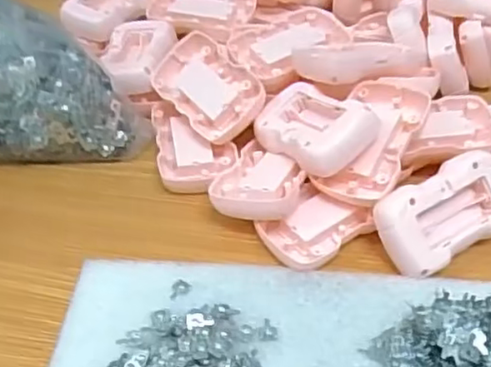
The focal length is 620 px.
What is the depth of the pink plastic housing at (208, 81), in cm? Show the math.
Edges: (170, 49), (248, 125)
Actual span ~ 7.8 cm
Span in pixels = sqrt((248 - 170)**2 + (125 - 49)**2) = 109 px
Distance = focal length * actual span / span in pixels = 620 * 7.8 / 109 = 44.4 cm
